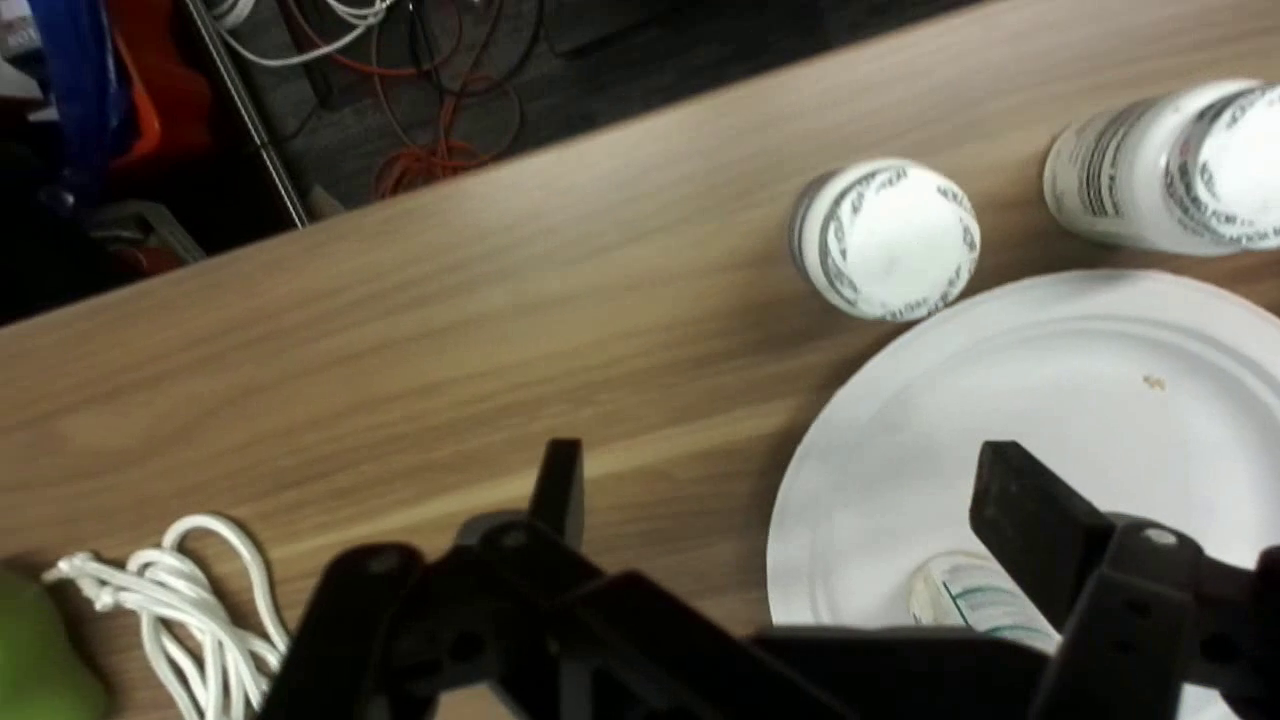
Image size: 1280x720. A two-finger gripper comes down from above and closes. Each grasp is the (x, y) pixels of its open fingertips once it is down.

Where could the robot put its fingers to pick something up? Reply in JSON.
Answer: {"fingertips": [[840, 341], [906, 128]]}

